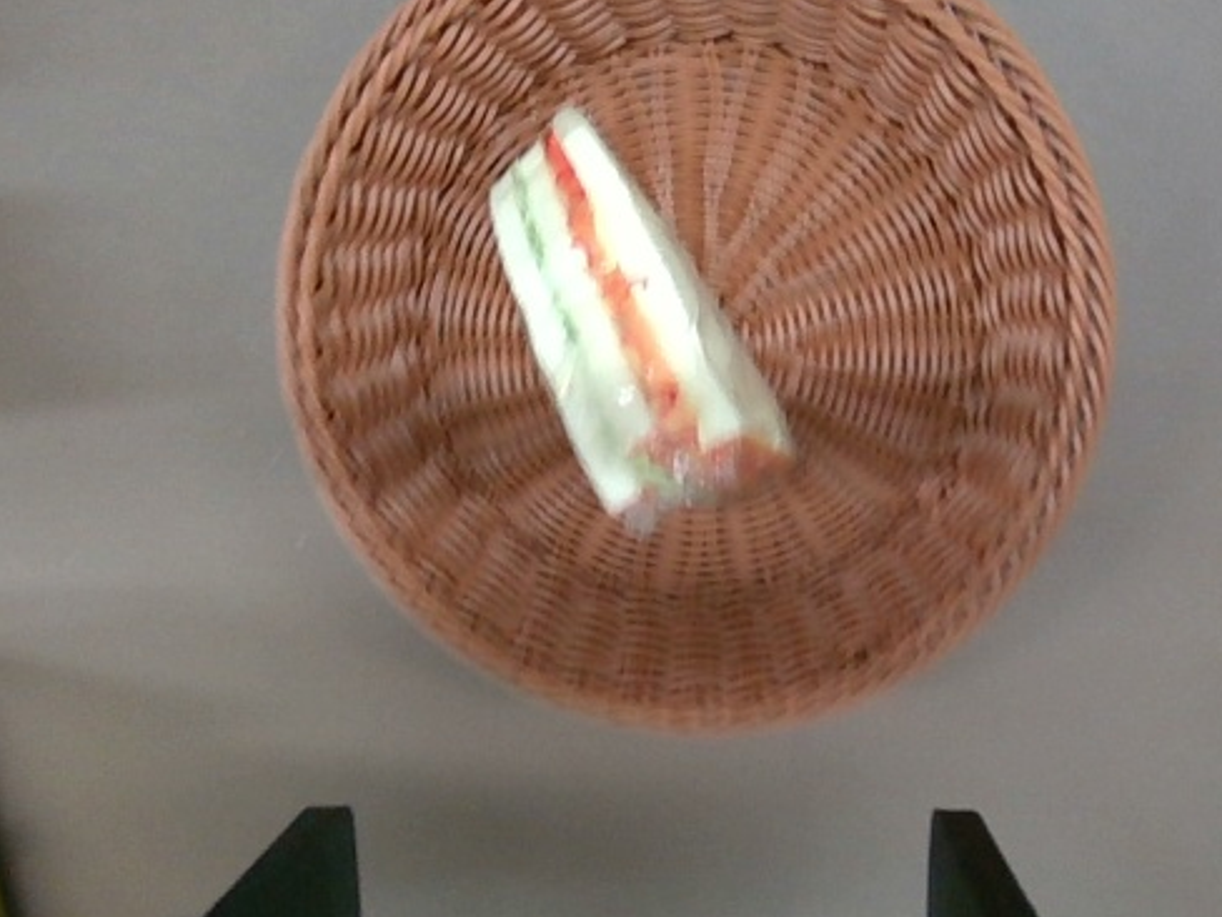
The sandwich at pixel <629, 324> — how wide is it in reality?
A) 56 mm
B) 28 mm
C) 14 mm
A
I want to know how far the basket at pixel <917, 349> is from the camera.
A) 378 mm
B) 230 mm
A
